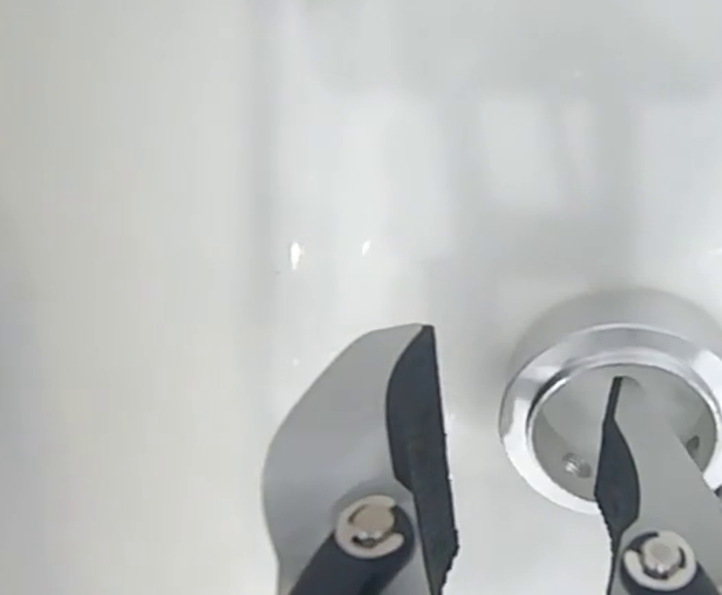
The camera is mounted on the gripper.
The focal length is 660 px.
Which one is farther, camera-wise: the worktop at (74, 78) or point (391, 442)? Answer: The worktop at (74, 78) is the more distant one.
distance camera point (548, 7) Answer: Roughly 10.4 cm.
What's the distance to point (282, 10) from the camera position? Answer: That's 11.7 cm.
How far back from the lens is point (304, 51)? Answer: Maybe 11.9 cm.
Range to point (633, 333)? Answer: I'd say 11.5 cm.
